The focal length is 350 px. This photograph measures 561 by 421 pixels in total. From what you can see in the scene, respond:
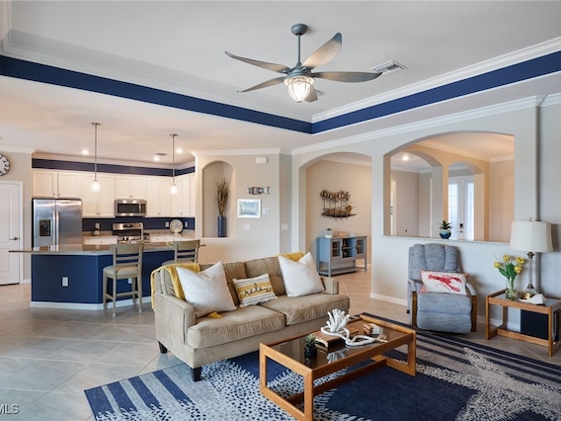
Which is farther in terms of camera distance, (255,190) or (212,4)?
(255,190)

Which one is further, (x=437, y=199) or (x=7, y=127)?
(x=437, y=199)

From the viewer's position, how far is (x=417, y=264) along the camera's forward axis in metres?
4.66

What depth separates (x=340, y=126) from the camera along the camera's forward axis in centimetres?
518

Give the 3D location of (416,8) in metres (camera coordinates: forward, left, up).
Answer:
(2.64, -1.00, 1.50)

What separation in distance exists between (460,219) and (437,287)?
244 inches

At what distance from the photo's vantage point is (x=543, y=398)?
105 inches

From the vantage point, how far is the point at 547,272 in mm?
3980

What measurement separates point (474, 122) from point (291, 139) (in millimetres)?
2636

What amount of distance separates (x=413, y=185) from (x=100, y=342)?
8.70 meters

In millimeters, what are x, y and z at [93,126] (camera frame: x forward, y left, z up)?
(4901, 2673, 1205)

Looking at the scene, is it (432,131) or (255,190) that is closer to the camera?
(432,131)

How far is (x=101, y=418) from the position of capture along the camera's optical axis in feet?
7.58

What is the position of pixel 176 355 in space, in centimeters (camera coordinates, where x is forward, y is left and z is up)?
(300, 90, -125)

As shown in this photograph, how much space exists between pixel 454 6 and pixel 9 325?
5.57 meters

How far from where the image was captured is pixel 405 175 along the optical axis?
9691 mm

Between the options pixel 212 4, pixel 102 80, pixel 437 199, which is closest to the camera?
pixel 212 4

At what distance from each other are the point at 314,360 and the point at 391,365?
3.47 ft

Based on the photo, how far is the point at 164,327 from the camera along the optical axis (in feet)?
10.5

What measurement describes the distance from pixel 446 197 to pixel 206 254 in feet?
15.2

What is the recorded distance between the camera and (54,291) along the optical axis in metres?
4.92

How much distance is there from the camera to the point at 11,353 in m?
3.29

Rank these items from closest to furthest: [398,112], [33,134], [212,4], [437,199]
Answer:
[212,4] < [398,112] < [33,134] < [437,199]
